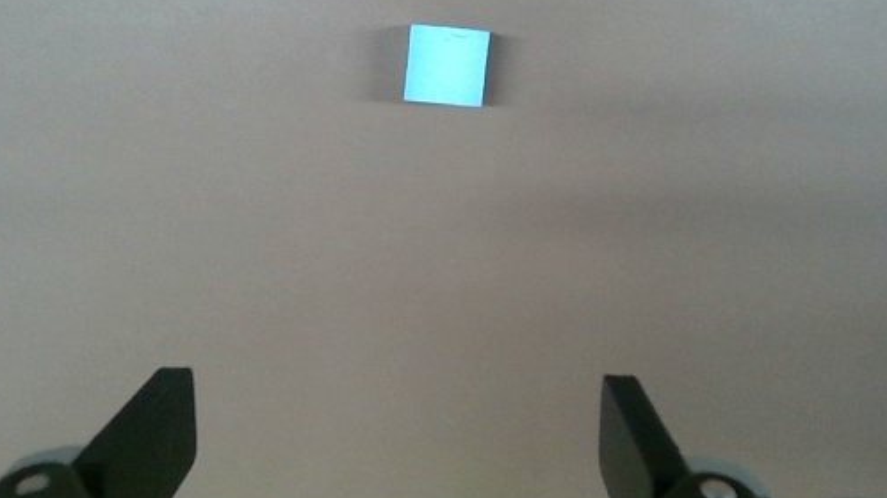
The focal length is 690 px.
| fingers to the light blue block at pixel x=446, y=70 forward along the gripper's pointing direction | 0.385 metres |
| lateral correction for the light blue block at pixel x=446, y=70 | right |
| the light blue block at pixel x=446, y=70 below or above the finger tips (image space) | above |
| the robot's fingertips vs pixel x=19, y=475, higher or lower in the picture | higher |
